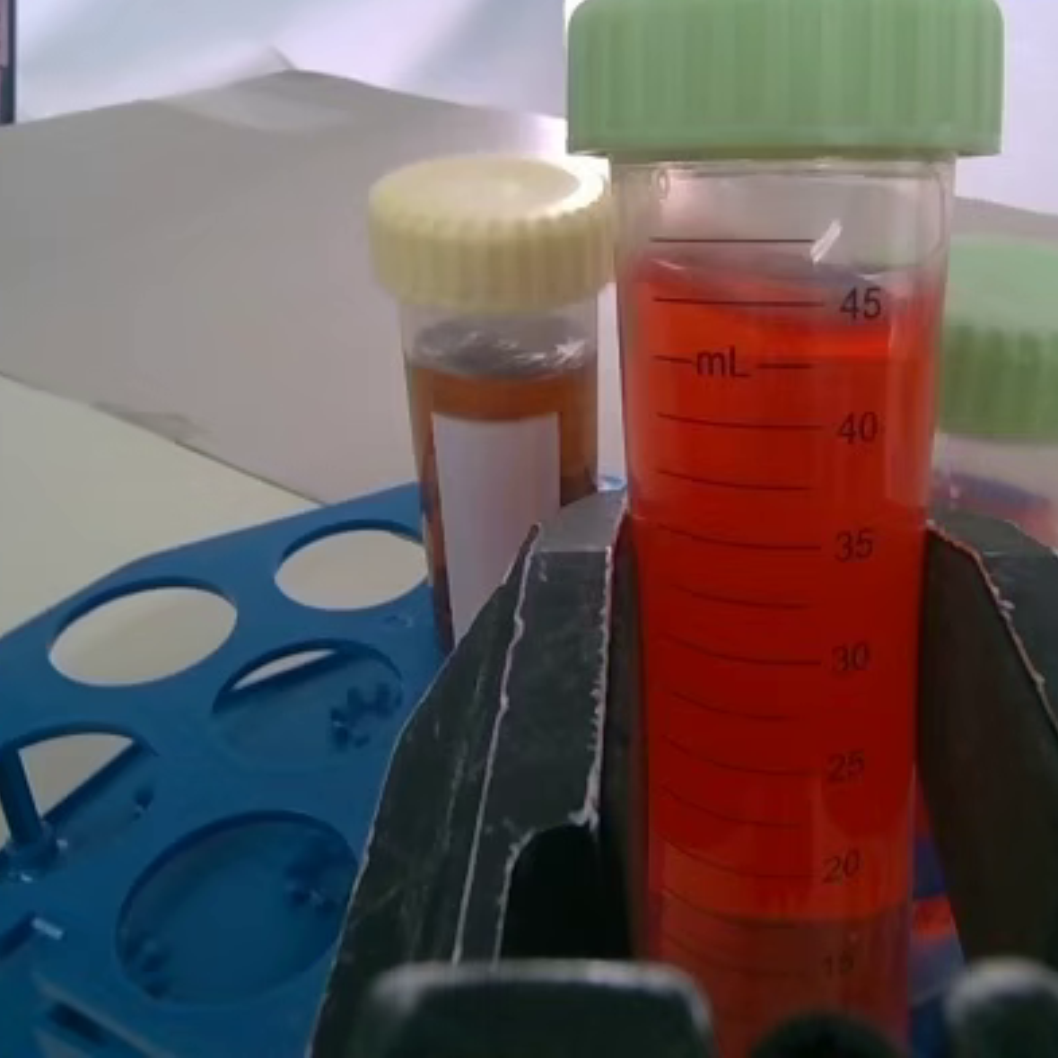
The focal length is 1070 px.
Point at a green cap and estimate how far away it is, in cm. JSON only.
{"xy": [749, 60], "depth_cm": 7.2}
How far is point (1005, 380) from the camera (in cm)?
11.7
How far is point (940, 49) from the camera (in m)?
0.074
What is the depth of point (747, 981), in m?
0.093
